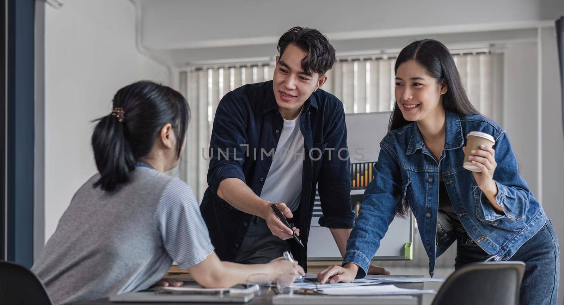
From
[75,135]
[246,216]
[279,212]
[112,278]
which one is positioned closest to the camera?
[112,278]

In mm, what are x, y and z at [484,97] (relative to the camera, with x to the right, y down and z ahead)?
(1848, -499, 4781)

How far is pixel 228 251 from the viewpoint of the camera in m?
2.01

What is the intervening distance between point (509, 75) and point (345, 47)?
1512 millimetres

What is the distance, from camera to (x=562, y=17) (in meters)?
4.12

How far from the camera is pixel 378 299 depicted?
1006 millimetres

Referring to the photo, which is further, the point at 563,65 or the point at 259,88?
the point at 563,65

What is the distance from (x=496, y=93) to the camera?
477 centimetres

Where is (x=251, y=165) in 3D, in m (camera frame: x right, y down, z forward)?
(-0.12, 0.05, 2.03)

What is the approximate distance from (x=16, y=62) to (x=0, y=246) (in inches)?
44.9

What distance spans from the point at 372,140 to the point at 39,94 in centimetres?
217

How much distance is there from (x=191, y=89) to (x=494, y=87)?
2959 mm

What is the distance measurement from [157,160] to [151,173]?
0.10m

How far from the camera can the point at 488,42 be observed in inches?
186

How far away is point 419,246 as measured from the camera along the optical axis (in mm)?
4836

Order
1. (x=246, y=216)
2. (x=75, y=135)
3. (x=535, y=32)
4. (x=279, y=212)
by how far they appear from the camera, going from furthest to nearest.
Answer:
(x=535, y=32)
(x=75, y=135)
(x=246, y=216)
(x=279, y=212)

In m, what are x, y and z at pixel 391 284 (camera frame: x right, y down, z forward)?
(0.29, 0.35, 1.40)

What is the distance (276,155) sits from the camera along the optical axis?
2.04m

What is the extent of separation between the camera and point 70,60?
12.4ft

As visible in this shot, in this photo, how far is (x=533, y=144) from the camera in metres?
4.64

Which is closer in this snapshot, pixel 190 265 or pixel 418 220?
pixel 190 265

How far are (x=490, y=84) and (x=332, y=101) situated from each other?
3.20 meters

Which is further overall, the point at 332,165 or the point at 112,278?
the point at 332,165
